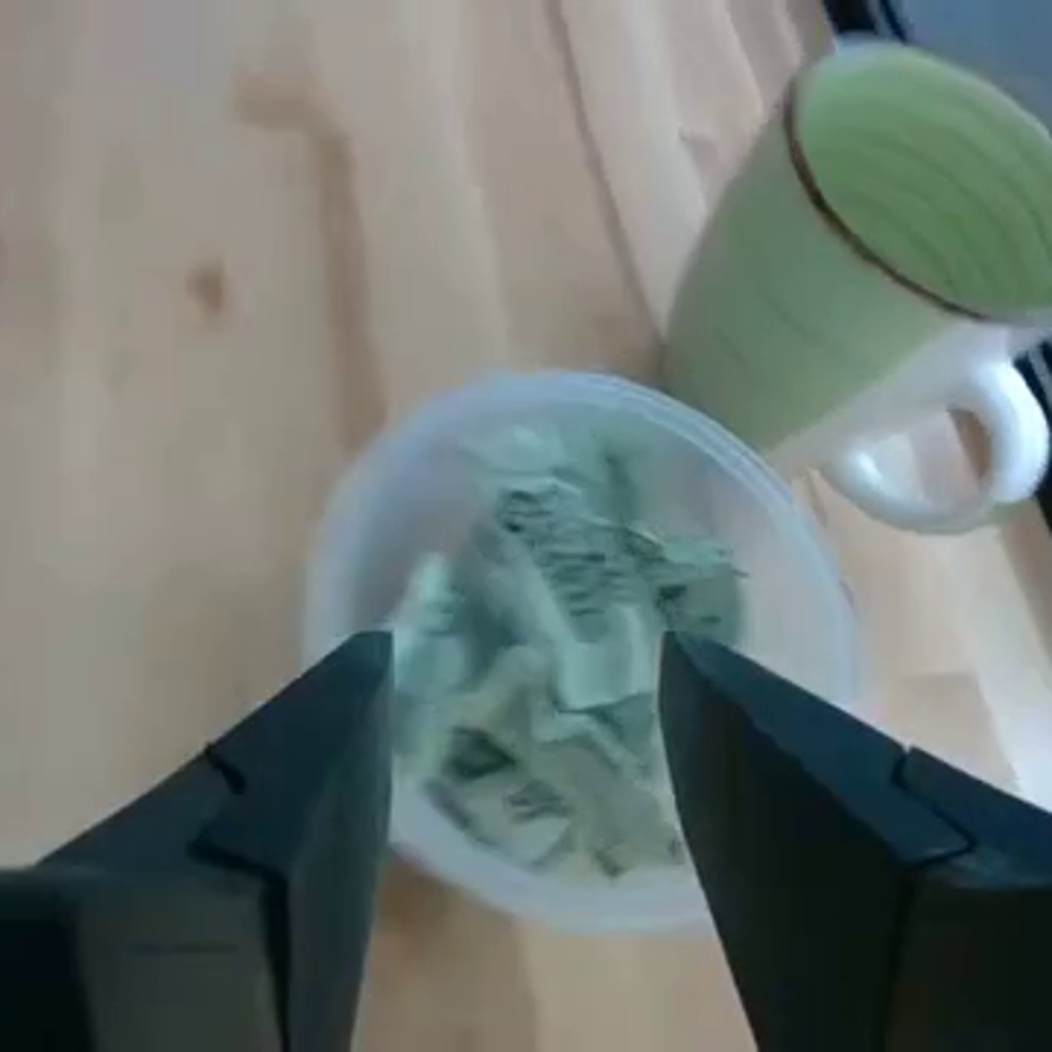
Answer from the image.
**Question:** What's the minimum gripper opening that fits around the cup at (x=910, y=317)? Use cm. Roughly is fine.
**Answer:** 8 centimetres

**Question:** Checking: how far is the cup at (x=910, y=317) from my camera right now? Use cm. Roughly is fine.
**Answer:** 21 centimetres

